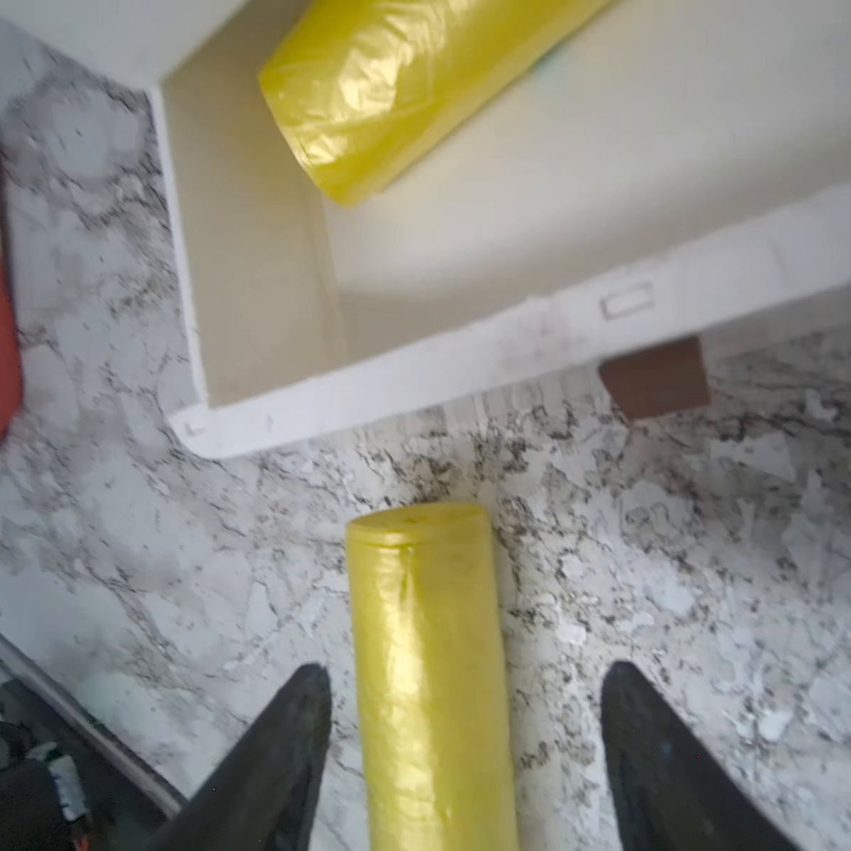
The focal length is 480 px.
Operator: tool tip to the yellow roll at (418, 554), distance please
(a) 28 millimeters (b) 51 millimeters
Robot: b
